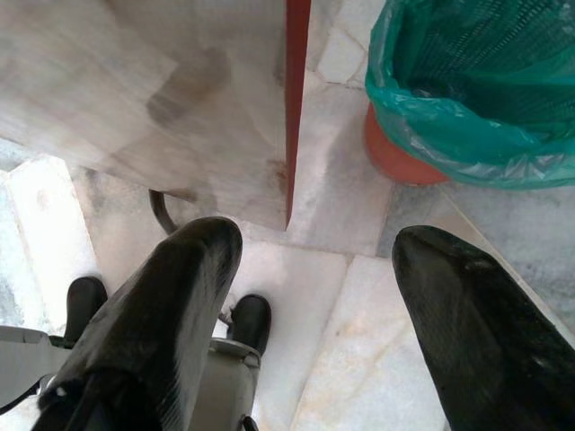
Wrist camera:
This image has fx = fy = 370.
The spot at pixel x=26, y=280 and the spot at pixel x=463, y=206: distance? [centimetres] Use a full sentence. The actual distance between the spot at pixel x=26, y=280 and the spot at pixel x=463, y=206 is close to 80.2 cm.
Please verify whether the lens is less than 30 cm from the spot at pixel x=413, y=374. no
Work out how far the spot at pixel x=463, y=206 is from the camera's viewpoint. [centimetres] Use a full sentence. The camera sees the spot at pixel x=463, y=206 at a depth of 64.3 cm.
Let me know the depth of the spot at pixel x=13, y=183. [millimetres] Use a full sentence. Measured from the camera, the spot at pixel x=13, y=183 is 679 mm away.
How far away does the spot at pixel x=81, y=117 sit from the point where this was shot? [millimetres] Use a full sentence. Looking through the camera, the spot at pixel x=81, y=117 is about 203 mm away.
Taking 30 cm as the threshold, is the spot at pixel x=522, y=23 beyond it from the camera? yes
